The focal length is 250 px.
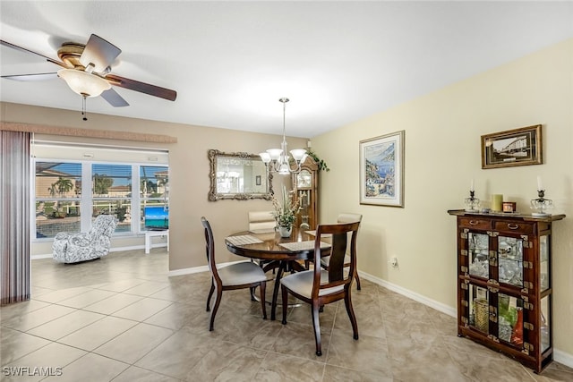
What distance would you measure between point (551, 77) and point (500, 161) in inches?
27.3

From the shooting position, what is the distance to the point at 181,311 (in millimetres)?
2748

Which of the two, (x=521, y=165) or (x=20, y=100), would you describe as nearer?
(x=521, y=165)

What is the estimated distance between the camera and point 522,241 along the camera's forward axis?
1846 millimetres

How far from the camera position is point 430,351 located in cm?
204

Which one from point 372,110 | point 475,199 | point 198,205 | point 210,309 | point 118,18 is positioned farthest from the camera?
point 198,205

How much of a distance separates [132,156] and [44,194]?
187 centimetres

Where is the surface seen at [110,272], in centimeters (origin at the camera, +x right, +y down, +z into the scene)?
(-295, 137, 421)

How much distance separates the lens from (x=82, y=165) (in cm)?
561

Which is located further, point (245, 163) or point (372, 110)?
point (245, 163)

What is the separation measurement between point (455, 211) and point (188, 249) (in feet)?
12.0

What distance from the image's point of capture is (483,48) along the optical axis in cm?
197

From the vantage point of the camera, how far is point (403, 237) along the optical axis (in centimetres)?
314

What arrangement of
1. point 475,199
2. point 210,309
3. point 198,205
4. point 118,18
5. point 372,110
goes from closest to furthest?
point 118,18 < point 475,199 < point 210,309 < point 372,110 < point 198,205

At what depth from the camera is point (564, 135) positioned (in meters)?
1.86

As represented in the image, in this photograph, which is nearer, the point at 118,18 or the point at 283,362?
the point at 118,18

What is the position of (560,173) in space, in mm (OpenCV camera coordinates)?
(2049, -134, 1879)

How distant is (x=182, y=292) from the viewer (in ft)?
10.7

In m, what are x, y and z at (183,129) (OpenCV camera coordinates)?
(-1.67, -0.99, 4.04)

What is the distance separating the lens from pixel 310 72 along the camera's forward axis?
91.4 inches

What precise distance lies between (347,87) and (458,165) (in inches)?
54.9

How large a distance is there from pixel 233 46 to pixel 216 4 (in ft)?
1.40

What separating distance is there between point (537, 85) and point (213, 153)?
3.93 meters
